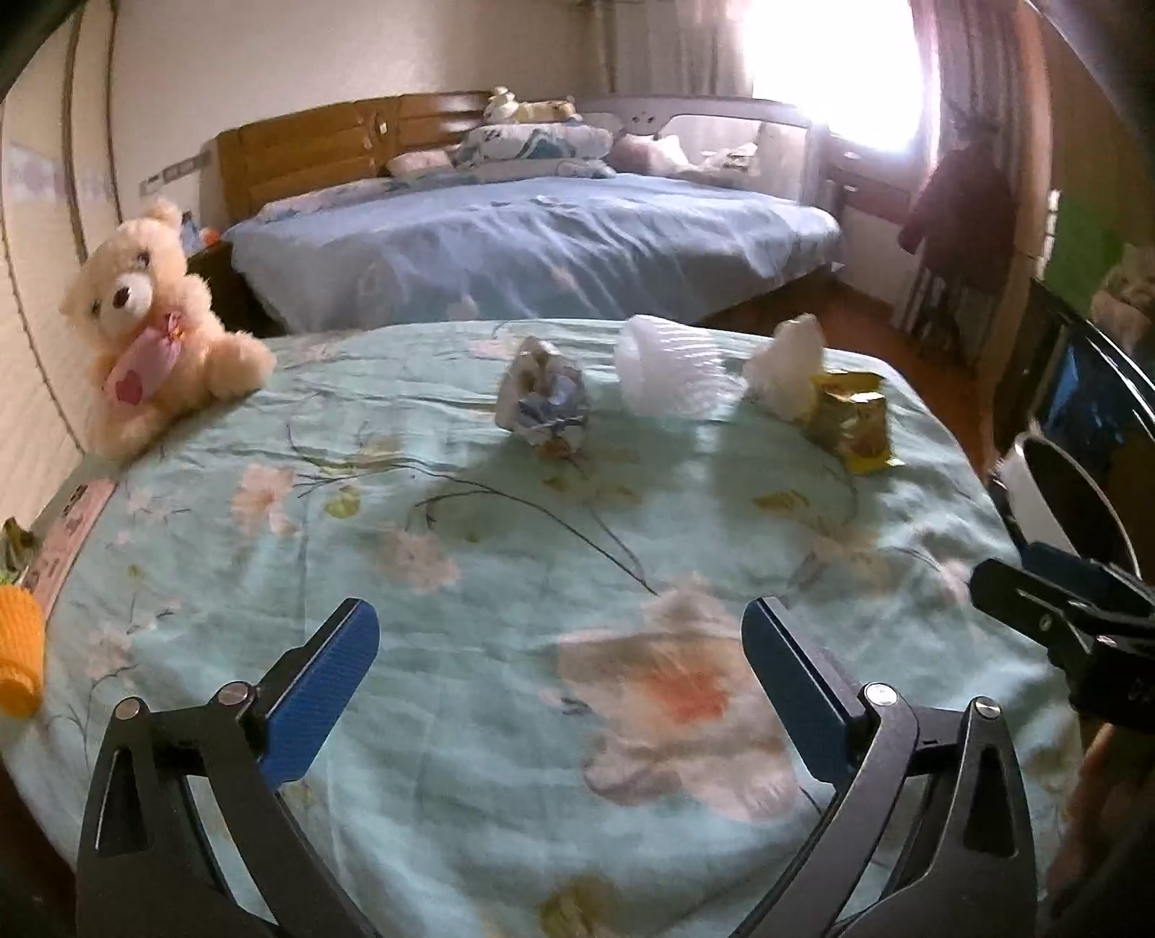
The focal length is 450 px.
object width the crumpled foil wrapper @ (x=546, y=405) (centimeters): 5.3
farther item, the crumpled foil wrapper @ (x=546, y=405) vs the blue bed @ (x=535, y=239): blue bed
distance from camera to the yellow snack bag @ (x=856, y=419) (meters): 0.223
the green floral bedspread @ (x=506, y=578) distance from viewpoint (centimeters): 19.3
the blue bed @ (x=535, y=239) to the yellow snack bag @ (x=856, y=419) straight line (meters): 0.451
